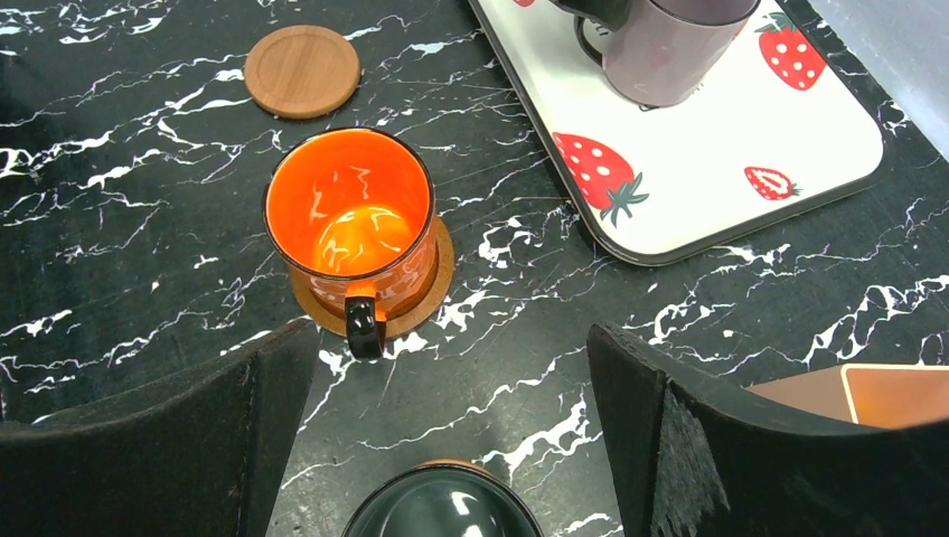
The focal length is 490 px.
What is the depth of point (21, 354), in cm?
30.1
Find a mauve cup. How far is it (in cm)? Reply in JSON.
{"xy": [674, 38], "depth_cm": 32.7}
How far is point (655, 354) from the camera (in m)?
0.11
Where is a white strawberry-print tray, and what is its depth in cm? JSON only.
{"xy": [686, 173], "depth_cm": 37.2}
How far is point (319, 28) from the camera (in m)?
0.40
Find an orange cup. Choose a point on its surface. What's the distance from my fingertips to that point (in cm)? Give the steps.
Where the fingertips would meet: at (449, 331), depth ~ 14.9 cm
Orange cup: at (350, 190), depth ~ 30.3 cm
Ahead = object depth - fingertip depth = 30.3 - 14.9 = 15.4 cm
Right of the fingertips ~ -7.0 cm
Down from the fingertips ~ -6.9 cm
Distance = sqrt(ahead**2 + right**2 + down**2) = sqrt(15.4**2 + (-7.0)**2 + (-6.9)**2) = 18.3 cm
